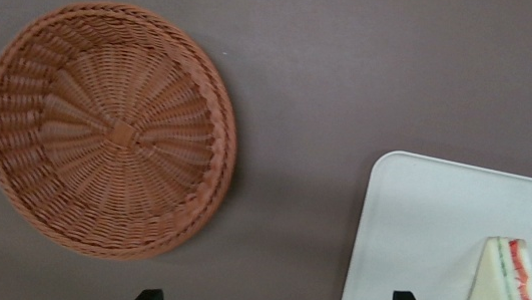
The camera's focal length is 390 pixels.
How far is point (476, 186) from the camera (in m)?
0.497
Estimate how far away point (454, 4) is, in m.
0.464
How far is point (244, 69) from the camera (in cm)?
47.9
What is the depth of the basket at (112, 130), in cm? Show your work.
True size: about 28.9 cm
Edge pixels: (111, 3), (111, 258)
Size in the image = 258 - 3 = 255 px
Depth = focal length * true size / size in the image = 390 * 28.9 / 255 = 44.2 cm
